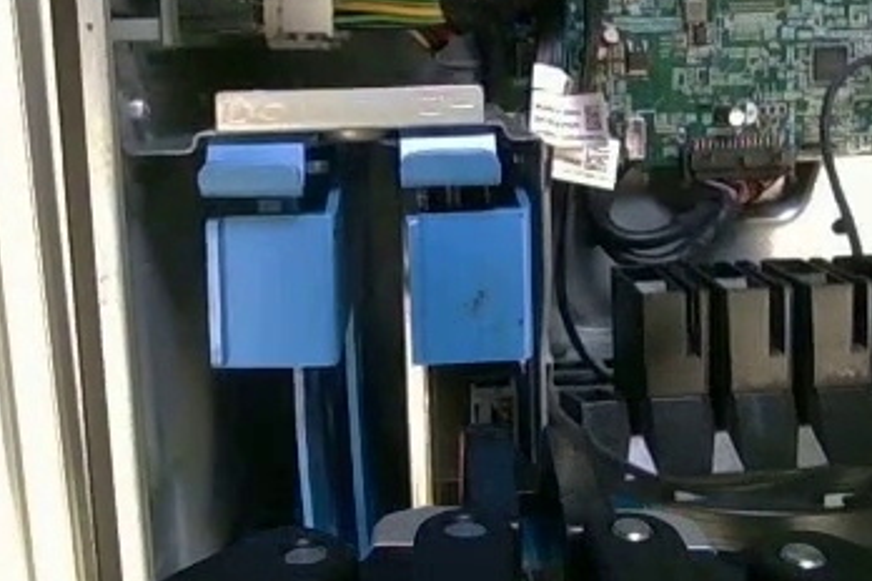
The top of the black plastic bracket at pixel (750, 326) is 97 mm above the tabletop.
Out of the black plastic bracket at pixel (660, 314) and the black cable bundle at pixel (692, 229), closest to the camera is the black plastic bracket.
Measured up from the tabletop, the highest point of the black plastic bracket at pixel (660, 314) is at 96 mm.
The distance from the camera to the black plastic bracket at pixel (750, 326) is 236 mm.
